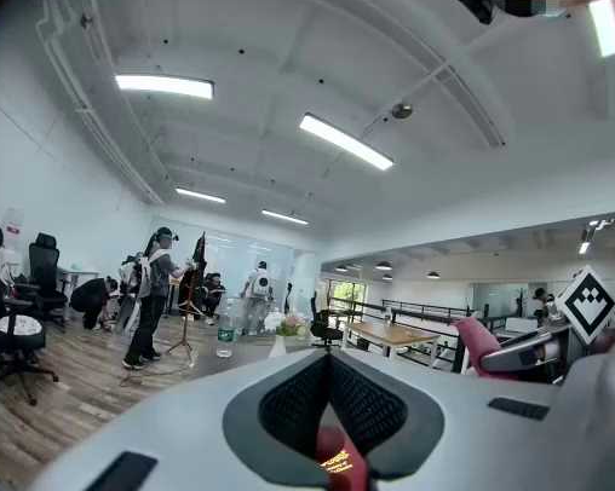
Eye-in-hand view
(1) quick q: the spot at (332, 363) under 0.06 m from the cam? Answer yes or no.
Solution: No
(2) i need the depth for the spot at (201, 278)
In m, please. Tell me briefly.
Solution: Around 2.35 m.
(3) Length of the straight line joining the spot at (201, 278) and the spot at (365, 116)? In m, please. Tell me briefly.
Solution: That's roughly 3.20 m.
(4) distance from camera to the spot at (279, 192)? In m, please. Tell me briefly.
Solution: Somewhere near 4.56 m.
